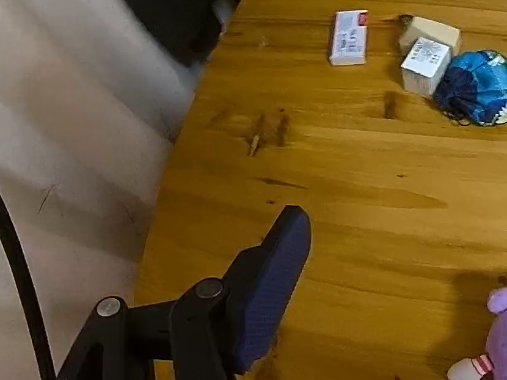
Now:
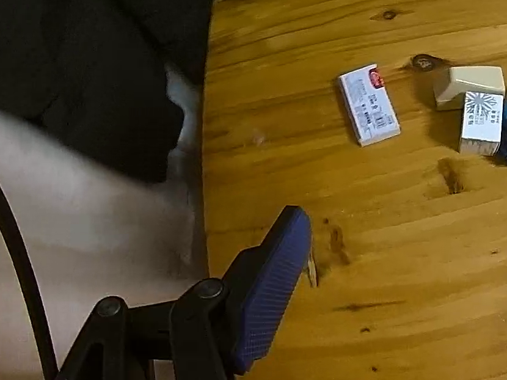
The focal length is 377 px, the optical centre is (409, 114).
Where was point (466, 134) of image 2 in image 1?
[405, 65]
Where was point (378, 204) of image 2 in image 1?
[324, 110]
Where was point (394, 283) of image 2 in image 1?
[308, 174]
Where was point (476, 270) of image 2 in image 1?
[378, 187]
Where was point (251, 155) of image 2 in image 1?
[250, 53]
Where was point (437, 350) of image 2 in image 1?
[316, 246]
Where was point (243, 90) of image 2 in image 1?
[266, 9]
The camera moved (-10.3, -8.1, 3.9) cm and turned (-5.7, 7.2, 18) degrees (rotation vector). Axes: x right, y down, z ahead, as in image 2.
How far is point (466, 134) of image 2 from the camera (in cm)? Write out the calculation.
Match in image 1: (405, 65)
Lens distortion: small
With the camera's turn undone = (405, 65) rotated by (5.7, -7.2, -18) degrees = (336, 37)
Parallax in x = 336 − 466 = -130 px
Pixels from centre = 336 − 409 = -73 px
Depth = (focal length × move right − pixels from centre × move ahead) ÷ parallax = (377 × (-10.3) − (-73) × 3.9) ÷ (-130) = (-3883.1 − (-284.7)) ÷ (-130) = -3598.4 ÷ (-130) = 27.7 cm
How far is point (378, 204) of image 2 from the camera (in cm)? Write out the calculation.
Match in image 1: (324, 110)
Lens distortion: small
With the camera's turn undone = (324, 110) rotated by (5.7, -7.2, -18) degrees = (270, 107)
Parallax in x = 270 − 378 = -108 px
Pixels from centre = 270 − 409 = -139 px
Depth = (focal length × move right − pixels from centre × move ahead) ÷ parallax = (377 × (-10.3) − (-139) × 3.9) ÷ (-108) = (-3883.1 − (-542.1)) ÷ (-108) = -3341 ÷ (-108) = 30.9 cm
